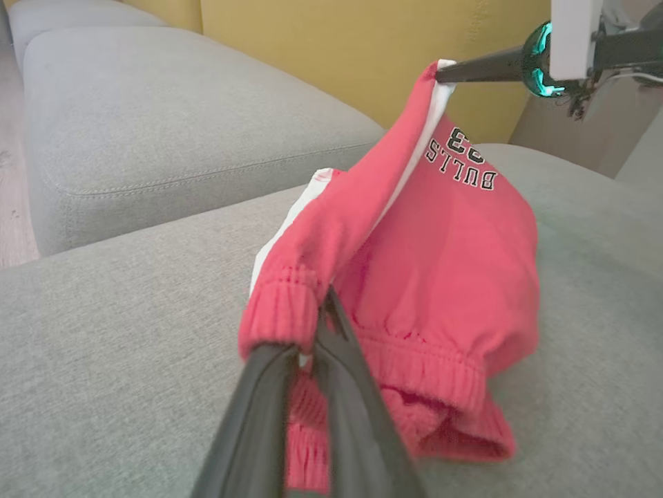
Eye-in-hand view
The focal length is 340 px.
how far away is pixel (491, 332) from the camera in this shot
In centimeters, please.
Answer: approximately 15.7 cm
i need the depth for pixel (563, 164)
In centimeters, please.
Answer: approximately 48.3 cm
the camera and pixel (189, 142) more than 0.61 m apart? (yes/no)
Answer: no
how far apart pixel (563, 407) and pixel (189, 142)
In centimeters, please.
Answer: approximately 45.8 cm
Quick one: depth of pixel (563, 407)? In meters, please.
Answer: approximately 0.174 m
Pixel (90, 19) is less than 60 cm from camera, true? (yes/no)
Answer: no
